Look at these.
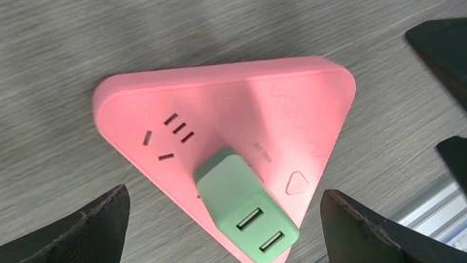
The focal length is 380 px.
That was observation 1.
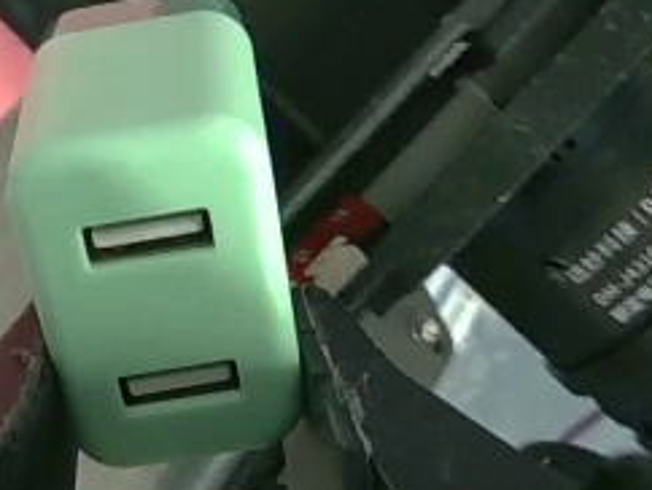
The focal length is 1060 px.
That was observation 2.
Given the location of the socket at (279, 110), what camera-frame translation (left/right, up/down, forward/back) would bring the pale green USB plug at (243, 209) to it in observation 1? 0.8 in to the right, then 1.8 in up, then 1.4 in forward
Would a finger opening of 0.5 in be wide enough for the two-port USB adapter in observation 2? no
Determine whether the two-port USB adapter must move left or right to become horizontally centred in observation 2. right
